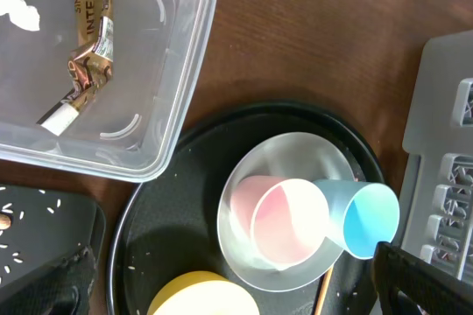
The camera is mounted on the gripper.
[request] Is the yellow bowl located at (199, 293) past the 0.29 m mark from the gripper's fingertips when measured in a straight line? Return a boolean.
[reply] false
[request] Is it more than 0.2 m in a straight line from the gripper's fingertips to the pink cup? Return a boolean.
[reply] false
